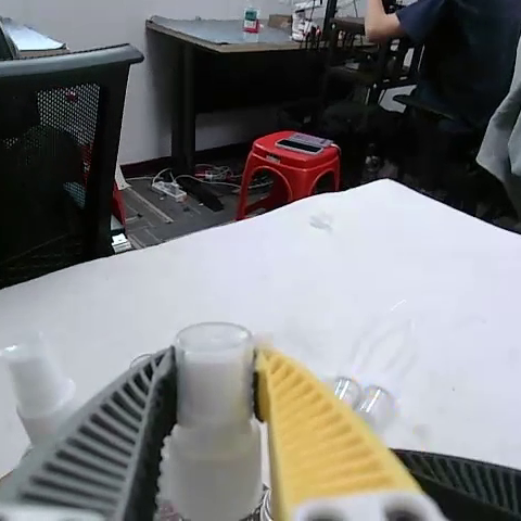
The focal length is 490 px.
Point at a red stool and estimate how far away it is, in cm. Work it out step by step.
Location: (296, 170)
Opposite edges: (242, 181), (338, 151)
Size in the image = √((338 - 242)² + (181 - 151)²) = 101 px
Real size ≈ 37.7 cm
Distance = focal length × real size / size in the image = 490 × 37.7 / 101 = 182.9 cm
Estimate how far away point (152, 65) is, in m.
2.325
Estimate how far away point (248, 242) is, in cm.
56.5
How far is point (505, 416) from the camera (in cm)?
36.4
